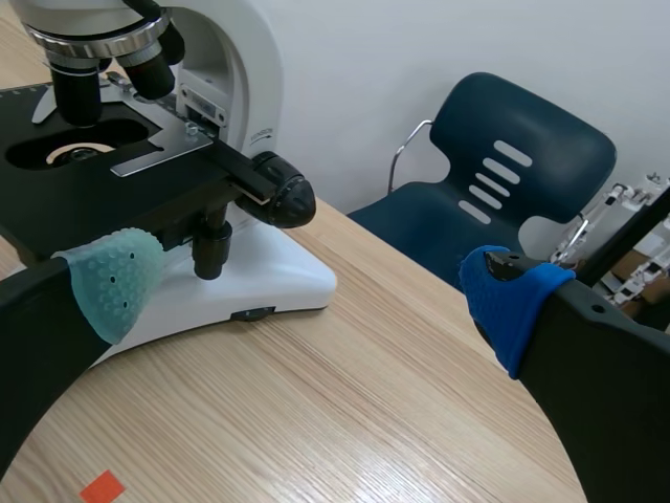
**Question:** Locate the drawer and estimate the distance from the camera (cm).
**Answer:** Not found

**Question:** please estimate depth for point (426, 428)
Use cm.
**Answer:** 37.2 cm

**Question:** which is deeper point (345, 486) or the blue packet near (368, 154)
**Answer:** Not visible

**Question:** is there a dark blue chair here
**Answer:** Yes

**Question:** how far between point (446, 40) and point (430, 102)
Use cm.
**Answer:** 16.8 cm

